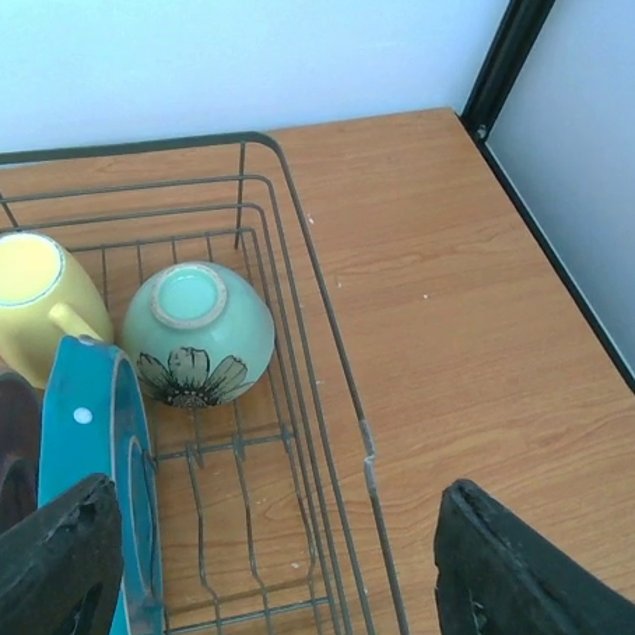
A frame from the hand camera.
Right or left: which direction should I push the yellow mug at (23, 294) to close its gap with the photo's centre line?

Right

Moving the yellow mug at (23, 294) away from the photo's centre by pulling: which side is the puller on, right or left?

Left

